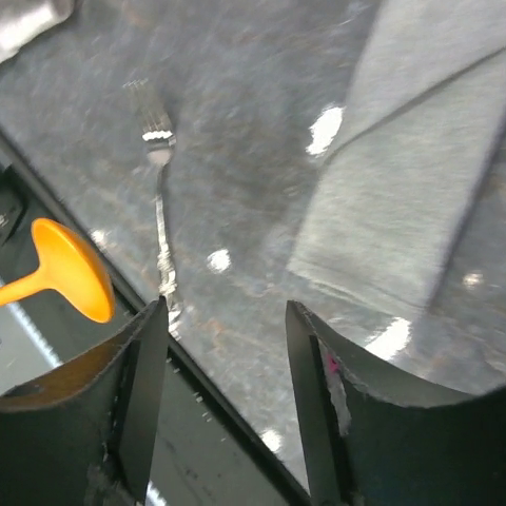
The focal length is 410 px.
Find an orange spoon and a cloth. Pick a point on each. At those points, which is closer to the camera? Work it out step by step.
Orange spoon: at (71, 269), depth ≈ 13.7 cm
Cloth: at (441, 67), depth ≈ 22.4 cm
Comparison: 13.7 < 22.4
Answer: orange spoon
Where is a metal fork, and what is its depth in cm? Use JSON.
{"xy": [157, 131], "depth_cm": 34.8}
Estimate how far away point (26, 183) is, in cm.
43.1
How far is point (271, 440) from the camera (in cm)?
33.7
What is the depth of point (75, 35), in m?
0.376
